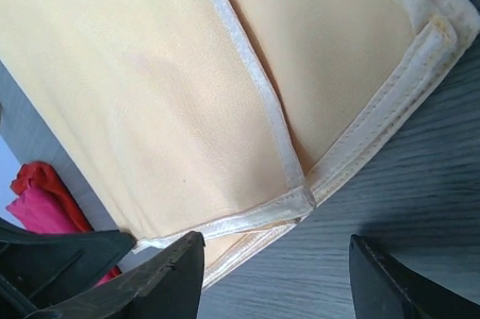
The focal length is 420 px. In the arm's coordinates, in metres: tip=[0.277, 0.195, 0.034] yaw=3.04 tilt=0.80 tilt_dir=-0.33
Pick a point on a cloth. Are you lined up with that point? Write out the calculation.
Cloth: pixel (218, 80)
Spot straight below the gripper: (317, 213)
Gap right in the picture ≈ -0.042 m
Gap up in the picture ≈ 0.045 m
Picture right, in the arm's axes = (cos(yaw), sin(yaw)) = (cos(3.04), sin(3.04)) = (-0.995, 0.101)
Picture up, in the arm's axes = (-sin(yaw), cos(yaw)) = (-0.101, -0.995)
Move = gap right × picture right + gap up × picture up = -0.042 × (-0.995, 0.101) + 0.045 × (-0.101, -0.995) = (0.037, -0.049) m
Target = tip + move = (0.277, 0.195) + (0.037, -0.049) = (0.314, 0.146) m
Length of the move = √(0.037² + (-0.049)²) = 0.061 m
Lined up (within 0.02 m)? 0.061 ≥ 0.02, so no
